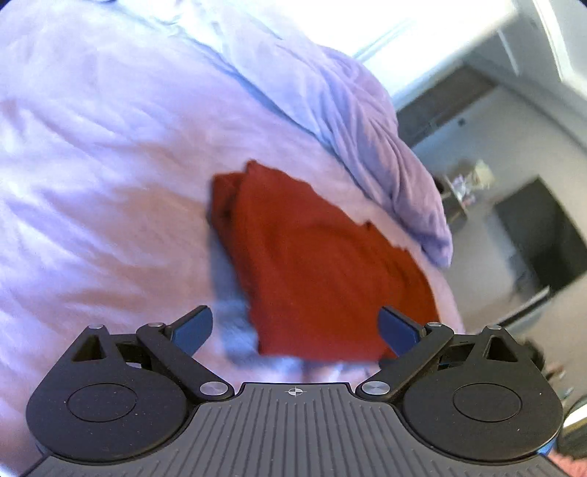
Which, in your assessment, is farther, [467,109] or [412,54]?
[467,109]

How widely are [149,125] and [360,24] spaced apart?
2009mm

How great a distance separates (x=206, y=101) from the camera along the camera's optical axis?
35.0 cm

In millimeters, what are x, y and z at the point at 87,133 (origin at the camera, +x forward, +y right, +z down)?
(177, -184, -97)

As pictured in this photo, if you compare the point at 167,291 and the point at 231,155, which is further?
the point at 231,155

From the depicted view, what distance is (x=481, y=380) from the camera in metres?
0.055

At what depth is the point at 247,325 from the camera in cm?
21.4

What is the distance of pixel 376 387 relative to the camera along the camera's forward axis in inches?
2.44

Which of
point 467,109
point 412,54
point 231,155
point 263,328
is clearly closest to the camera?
point 263,328

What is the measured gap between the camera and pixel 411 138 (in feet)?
10.117

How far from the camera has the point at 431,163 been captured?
8.784ft

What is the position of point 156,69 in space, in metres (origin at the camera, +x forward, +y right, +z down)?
(0.301, -0.199, -0.250)

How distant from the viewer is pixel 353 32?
1531 mm

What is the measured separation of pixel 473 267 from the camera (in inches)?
72.28

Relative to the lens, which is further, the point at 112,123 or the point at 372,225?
the point at 372,225

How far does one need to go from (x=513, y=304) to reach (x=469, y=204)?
0.883 m

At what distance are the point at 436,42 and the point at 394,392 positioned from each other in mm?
2403

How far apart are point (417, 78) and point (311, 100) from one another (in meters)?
1.851

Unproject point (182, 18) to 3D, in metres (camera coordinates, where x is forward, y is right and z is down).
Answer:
(0.381, -0.227, -0.453)

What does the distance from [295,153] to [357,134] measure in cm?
23.0

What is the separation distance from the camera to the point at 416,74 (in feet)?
5.714

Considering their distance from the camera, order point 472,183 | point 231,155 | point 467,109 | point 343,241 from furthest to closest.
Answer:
1. point 467,109
2. point 472,183
3. point 343,241
4. point 231,155

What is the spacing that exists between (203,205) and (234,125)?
184 millimetres
